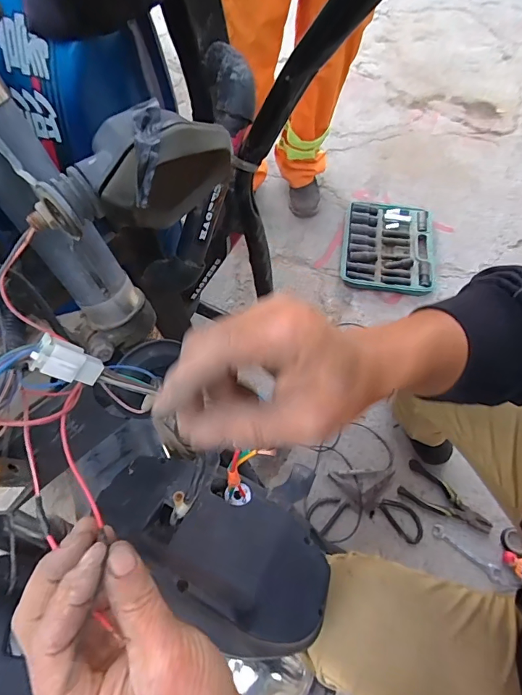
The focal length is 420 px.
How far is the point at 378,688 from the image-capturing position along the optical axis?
1.189 feet

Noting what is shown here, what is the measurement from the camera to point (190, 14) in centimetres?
44.0

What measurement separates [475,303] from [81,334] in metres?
0.318

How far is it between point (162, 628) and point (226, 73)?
50.9 cm

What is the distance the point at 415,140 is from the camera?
4.735ft

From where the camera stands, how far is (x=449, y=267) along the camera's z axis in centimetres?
118.9

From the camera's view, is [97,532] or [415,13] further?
[415,13]

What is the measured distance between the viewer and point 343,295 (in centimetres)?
115.3

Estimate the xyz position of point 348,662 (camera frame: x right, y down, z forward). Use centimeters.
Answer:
(7.6, 27.3, 36.3)

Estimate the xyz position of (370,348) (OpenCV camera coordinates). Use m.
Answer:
(0.069, 0.001, 0.266)

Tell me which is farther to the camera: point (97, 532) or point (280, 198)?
point (280, 198)

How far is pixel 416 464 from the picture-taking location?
90.7 cm

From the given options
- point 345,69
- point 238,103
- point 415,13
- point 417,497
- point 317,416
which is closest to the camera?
point 317,416

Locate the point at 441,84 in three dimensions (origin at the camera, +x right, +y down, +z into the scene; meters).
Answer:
(0.677, -0.990, 1.574)

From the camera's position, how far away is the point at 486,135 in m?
1.447

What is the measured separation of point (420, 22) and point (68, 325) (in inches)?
82.66

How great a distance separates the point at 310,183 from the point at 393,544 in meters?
0.997

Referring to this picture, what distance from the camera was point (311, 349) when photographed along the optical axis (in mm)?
216

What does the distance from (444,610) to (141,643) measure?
31.3cm

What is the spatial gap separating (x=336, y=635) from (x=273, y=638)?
0.322ft

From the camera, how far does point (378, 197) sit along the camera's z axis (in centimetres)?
132.3

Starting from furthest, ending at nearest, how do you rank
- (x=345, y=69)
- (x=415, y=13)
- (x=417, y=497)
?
(x=415, y=13), (x=345, y=69), (x=417, y=497)
